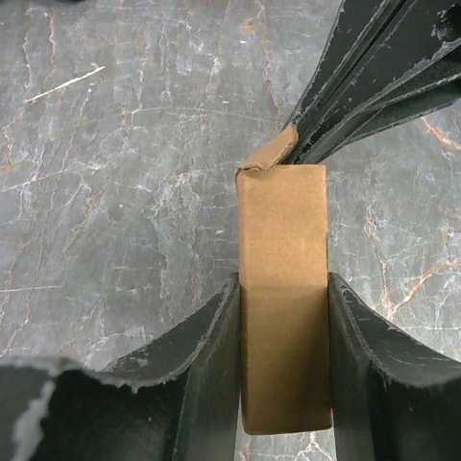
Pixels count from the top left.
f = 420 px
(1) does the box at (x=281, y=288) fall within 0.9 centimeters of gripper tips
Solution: No.
